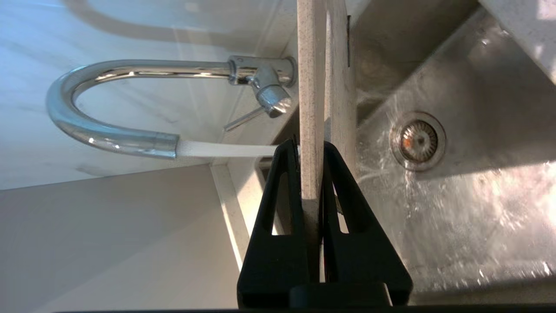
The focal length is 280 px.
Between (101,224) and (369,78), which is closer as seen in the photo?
(369,78)

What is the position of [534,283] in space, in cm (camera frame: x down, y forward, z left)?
(17.5, 38.9, -35.5)

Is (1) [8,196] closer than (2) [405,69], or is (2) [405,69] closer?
(2) [405,69]

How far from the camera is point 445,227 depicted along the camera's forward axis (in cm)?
50.0

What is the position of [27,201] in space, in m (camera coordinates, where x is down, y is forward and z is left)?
(0.096, 0.620, 0.572)

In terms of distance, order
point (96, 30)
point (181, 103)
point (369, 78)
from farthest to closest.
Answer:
point (181, 103) > point (369, 78) > point (96, 30)

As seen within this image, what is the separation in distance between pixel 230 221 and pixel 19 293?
47.7cm

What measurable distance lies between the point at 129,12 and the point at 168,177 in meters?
0.531

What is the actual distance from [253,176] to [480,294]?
1.722 ft

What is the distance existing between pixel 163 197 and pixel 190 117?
0.906 ft

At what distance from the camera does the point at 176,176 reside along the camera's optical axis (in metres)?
0.839

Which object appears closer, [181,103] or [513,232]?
[513,232]

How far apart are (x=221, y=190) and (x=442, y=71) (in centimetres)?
67.1

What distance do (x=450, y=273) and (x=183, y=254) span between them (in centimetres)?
61.0

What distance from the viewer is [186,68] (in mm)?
404

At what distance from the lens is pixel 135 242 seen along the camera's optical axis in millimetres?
686

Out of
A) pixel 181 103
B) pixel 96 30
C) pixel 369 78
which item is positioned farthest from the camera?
pixel 181 103

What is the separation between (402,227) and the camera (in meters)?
0.581

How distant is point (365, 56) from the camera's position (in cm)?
41.1

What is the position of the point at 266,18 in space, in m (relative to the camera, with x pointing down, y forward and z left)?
(-0.226, 0.449, 0.023)

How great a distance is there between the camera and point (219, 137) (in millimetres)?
757

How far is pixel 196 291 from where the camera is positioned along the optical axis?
70.1 cm

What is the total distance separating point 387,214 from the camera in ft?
2.003
